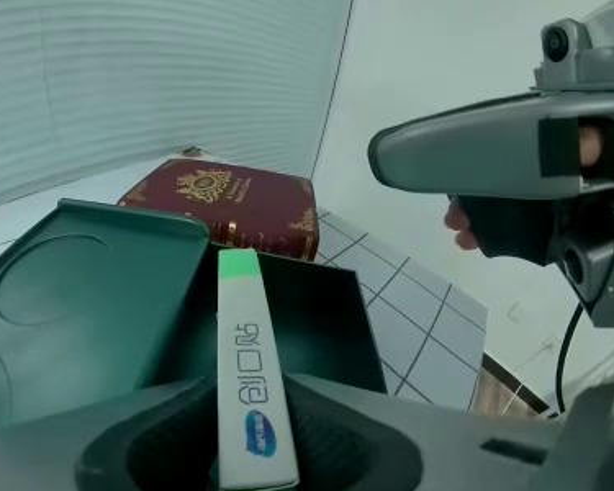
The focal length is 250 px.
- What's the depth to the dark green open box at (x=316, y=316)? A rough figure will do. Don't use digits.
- twenty-two centimetres
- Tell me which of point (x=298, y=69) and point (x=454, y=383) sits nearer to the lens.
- point (x=454, y=383)
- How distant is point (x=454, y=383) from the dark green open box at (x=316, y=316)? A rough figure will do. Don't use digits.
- fifteen centimetres
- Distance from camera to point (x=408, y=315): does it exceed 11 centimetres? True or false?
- true
